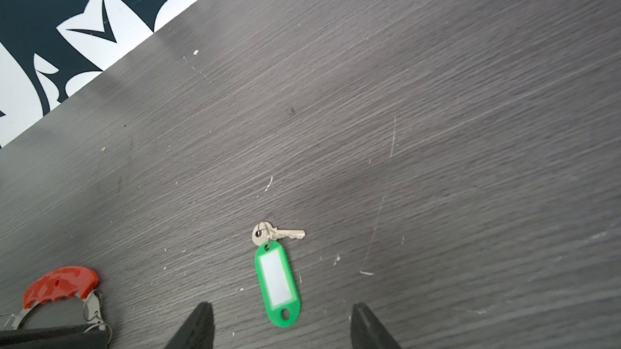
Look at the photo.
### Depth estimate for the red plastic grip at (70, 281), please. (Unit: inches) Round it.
It's 10 in away.

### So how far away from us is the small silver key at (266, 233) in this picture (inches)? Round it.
Somewhere near 7 in.

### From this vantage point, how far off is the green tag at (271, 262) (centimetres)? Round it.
Approximately 17 cm.

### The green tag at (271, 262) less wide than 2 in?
yep

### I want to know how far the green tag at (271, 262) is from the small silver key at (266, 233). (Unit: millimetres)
Looks like 20 mm.

